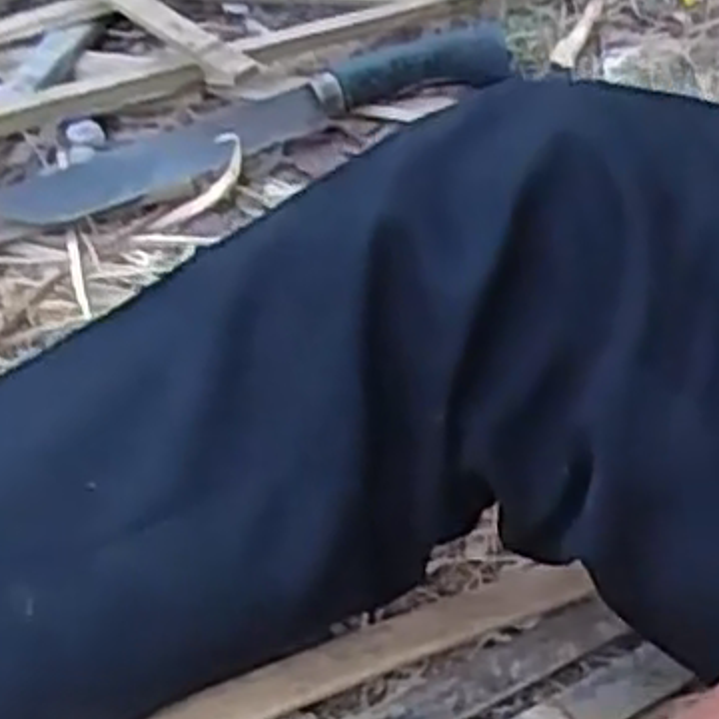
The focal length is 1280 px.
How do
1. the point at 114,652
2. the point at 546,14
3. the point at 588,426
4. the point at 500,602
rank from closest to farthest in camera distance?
the point at 588,426, the point at 114,652, the point at 500,602, the point at 546,14

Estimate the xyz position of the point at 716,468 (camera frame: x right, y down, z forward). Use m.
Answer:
(0.099, 0.030, 0.349)

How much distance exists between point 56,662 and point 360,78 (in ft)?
1.377

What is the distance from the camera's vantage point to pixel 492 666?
449 millimetres

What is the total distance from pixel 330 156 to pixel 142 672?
38.4cm

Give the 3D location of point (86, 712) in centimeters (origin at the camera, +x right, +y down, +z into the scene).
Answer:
(-8.6, 11.2, 40.3)

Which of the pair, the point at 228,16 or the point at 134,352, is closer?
the point at 134,352

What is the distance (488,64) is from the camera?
74.2cm

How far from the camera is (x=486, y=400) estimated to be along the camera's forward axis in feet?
1.198

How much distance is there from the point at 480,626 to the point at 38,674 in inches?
6.09

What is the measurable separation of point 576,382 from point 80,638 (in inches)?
6.54

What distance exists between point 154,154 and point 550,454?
15.02 inches

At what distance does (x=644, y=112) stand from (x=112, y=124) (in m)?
0.401

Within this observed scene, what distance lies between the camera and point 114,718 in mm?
411

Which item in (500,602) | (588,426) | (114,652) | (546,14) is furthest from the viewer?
(546,14)

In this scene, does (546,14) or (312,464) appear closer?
(312,464)

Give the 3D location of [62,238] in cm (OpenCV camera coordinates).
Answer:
(-14.5, -5.8, 65.0)

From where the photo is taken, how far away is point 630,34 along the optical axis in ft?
2.545

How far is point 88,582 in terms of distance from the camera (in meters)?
0.375

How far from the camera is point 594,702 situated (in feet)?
1.422

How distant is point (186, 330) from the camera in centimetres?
40.6

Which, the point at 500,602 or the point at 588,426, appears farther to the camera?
the point at 500,602

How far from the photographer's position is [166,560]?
0.379 meters
